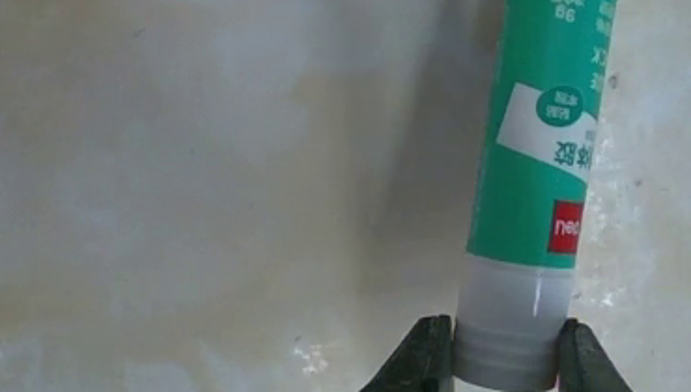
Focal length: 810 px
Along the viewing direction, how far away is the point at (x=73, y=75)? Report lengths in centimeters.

14.5 cm

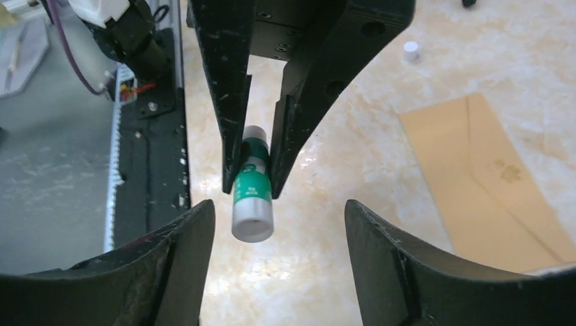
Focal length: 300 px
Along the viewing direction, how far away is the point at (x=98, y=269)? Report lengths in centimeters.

6.8 cm

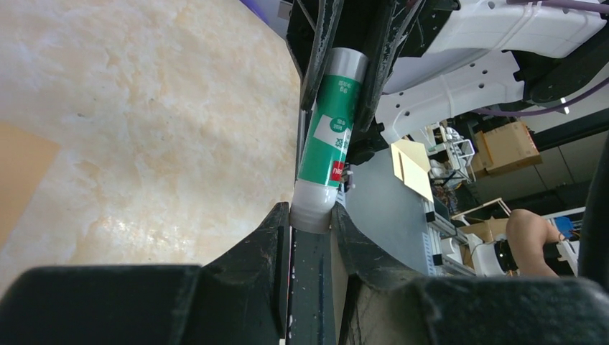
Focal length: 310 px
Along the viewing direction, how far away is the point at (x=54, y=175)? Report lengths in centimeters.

27.9 cm

